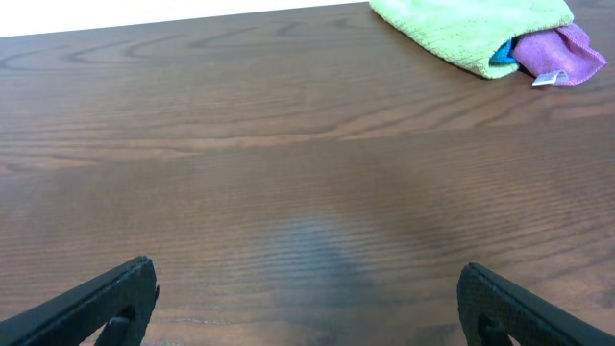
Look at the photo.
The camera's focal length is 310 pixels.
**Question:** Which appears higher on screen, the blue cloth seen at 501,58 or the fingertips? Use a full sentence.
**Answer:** The blue cloth seen at 501,58 is higher in the photo.

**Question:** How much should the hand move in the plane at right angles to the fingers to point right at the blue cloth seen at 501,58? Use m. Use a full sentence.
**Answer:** The lateral and vertical move bringing the gripper in line with the blue cloth seen at 501,58 is 0.226 meters right and 0.042 meters up.

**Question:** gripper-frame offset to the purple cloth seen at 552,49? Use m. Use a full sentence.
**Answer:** The three-part move needed to put the fingertips on the purple cloth seen at 552,49 is 0.271 meters right, 0.052 meters up and 0.296 meters forward.

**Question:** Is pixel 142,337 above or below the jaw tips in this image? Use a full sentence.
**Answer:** Pixel 142,337 appears below the jaw tips in the image.

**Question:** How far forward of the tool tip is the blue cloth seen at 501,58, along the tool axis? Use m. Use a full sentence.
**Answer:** For the fingertips to be even with the blue cloth seen at 501,58, the arm must advance 0.311 meters.

